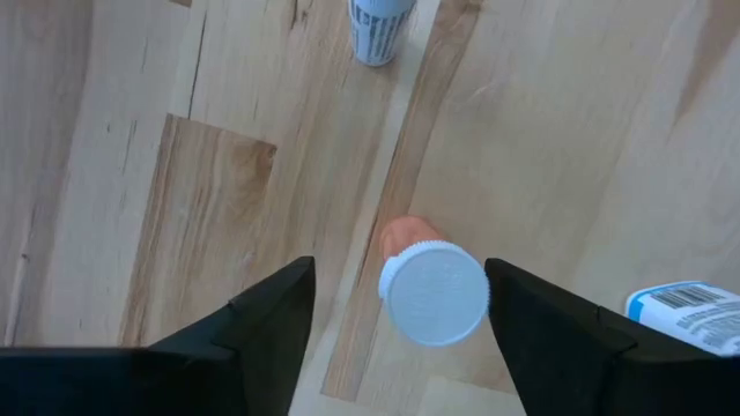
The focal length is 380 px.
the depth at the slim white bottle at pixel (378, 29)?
Its depth is about 102 mm.

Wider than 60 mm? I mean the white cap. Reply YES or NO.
NO

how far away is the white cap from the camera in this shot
90 mm from the camera.

